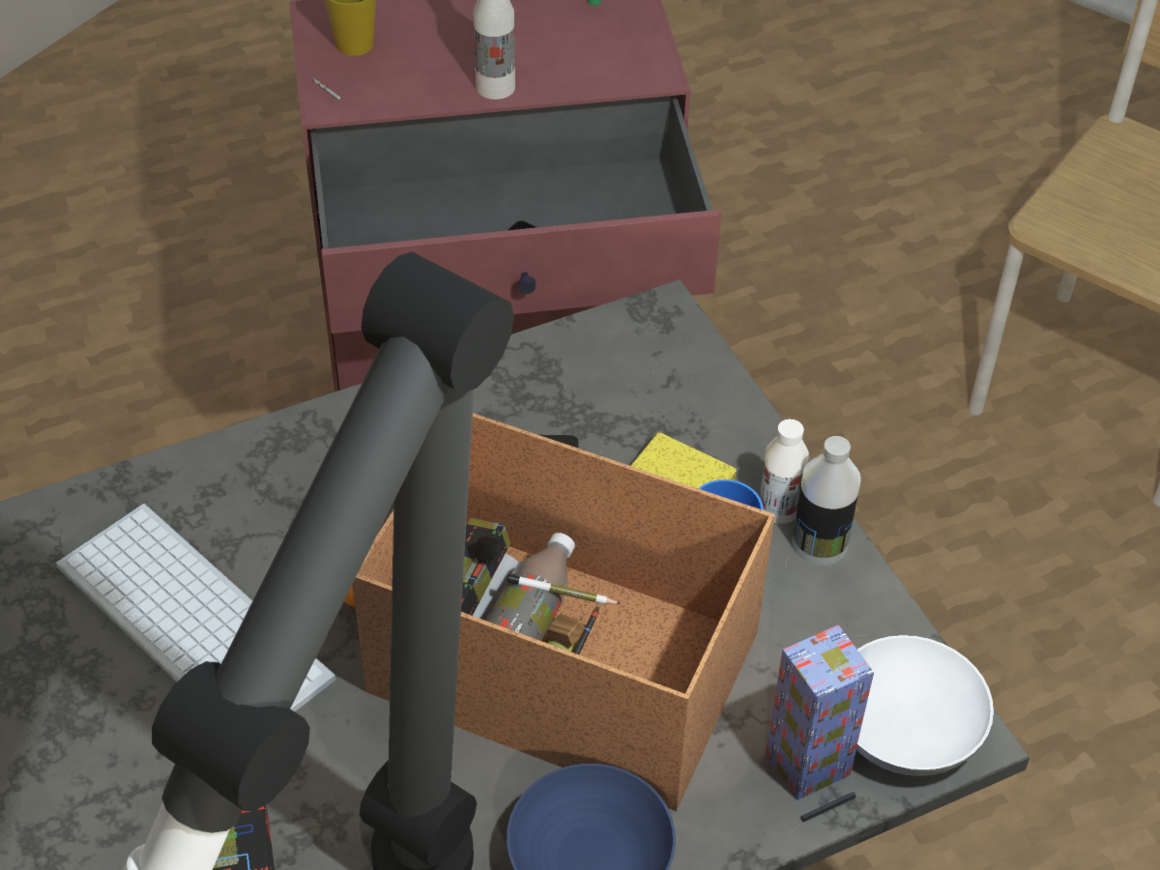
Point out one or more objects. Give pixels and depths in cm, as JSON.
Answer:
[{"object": "keyboard", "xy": [166, 595], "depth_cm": 218.5}, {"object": "box", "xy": [818, 710], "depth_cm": 190.4}]

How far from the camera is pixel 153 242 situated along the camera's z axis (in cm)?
382.8

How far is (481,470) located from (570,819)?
0.42 metres

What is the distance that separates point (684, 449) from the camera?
233.4cm

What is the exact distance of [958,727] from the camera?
82.11 inches

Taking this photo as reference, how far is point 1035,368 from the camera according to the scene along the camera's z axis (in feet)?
11.89

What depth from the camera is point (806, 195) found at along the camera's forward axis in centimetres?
395.1

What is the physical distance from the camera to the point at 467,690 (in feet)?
6.64

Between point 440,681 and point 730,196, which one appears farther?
point 730,196

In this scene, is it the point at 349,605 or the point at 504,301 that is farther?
the point at 349,605

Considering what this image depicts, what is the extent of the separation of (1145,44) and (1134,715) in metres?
1.17

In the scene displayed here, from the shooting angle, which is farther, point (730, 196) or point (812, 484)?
point (730, 196)

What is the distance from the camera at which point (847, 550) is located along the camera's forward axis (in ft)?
7.43

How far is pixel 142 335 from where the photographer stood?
3649 mm

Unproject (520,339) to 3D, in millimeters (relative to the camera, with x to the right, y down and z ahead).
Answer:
(-80, -128, 2494)

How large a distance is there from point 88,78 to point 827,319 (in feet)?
5.78

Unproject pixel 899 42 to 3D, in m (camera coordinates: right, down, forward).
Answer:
(0.741, -0.911, 4.311)

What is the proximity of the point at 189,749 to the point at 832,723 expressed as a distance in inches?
30.76
